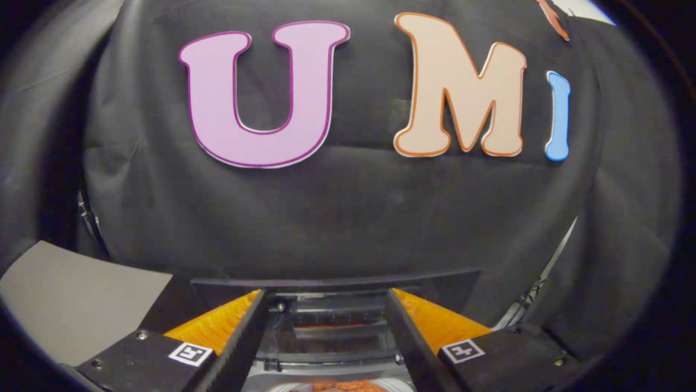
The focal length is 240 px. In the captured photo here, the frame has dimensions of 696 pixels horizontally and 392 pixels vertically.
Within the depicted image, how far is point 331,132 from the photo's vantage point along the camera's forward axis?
0.397m

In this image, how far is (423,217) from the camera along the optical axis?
0.492m

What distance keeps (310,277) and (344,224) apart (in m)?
0.182

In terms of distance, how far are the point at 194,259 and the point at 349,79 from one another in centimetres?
57.2

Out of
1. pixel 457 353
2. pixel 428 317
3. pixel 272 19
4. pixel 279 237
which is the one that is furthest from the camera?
pixel 279 237

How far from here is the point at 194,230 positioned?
1.516ft

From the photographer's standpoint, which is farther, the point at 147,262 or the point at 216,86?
the point at 147,262

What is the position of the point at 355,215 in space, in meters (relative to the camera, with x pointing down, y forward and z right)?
(0.043, 0.474, 0.014)

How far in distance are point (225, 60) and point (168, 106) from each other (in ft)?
0.527

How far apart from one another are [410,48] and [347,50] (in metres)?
0.109

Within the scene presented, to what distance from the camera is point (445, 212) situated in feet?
1.615

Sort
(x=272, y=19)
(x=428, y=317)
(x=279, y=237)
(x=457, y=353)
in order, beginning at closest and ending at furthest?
(x=457, y=353) < (x=428, y=317) < (x=272, y=19) < (x=279, y=237)

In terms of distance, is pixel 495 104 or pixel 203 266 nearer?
pixel 495 104

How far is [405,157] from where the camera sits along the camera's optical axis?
428 millimetres

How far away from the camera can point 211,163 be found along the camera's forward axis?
1.334 feet

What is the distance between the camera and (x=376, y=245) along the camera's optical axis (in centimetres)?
51.2

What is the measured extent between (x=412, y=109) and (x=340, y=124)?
0.124 meters

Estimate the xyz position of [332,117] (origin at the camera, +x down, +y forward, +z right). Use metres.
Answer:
(-0.150, 0.386, -0.025)

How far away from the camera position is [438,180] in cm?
45.5

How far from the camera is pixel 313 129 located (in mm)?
385

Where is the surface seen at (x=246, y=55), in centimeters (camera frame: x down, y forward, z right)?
(-27.8, 32.5, -17.1)

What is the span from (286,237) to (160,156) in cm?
33.9
